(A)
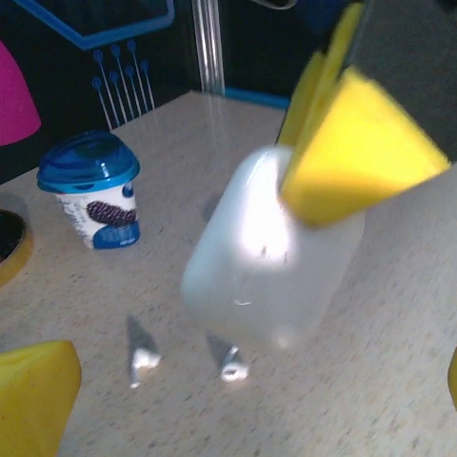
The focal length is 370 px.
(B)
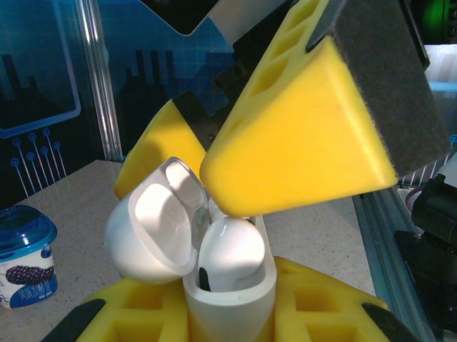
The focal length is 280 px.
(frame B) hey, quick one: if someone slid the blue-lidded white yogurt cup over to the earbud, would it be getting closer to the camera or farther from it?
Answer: closer
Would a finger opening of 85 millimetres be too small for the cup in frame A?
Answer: yes
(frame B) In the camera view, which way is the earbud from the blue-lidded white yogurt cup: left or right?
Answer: right
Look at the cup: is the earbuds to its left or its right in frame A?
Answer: right
